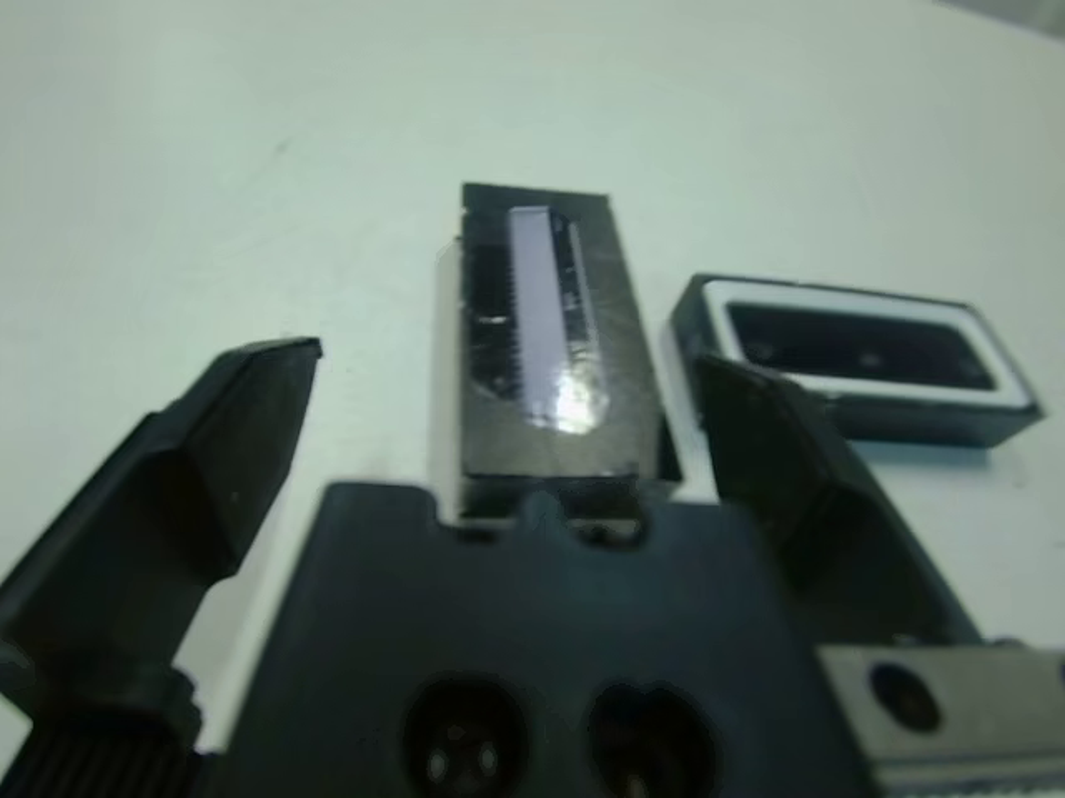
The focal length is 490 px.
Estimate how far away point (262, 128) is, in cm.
22.6
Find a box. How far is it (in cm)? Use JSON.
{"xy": [563, 416], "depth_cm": 12.5}
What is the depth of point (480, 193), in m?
0.170
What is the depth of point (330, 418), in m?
0.154
